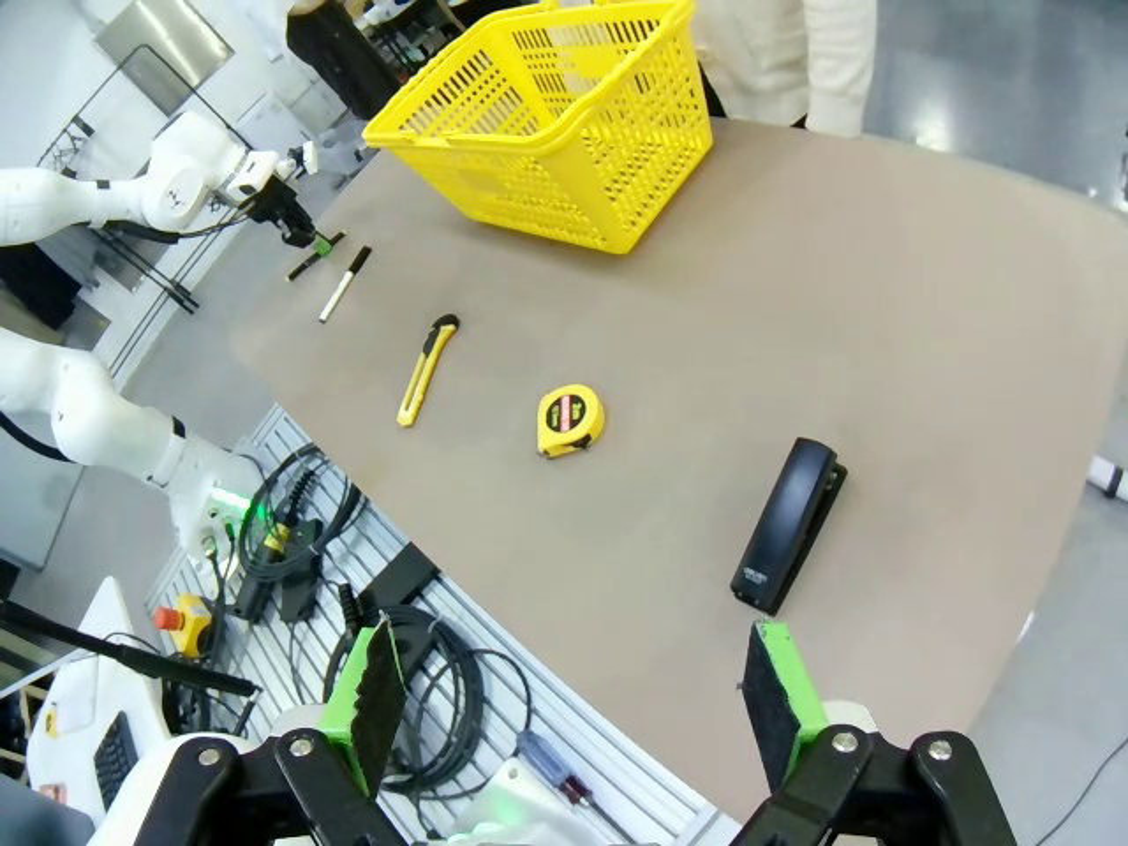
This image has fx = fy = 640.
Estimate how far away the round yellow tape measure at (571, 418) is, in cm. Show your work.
Physical span ≈ 6.1 cm
Opposite edges: (571, 385), (571, 452)
Apparent span = 452 - 385 = 67 px
Depth = focal length × physical span / apparent span = 640 × 6.1 / 67 = 58.3 cm
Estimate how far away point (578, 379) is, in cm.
59.0
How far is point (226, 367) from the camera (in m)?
2.98
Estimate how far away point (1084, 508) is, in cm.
101.4
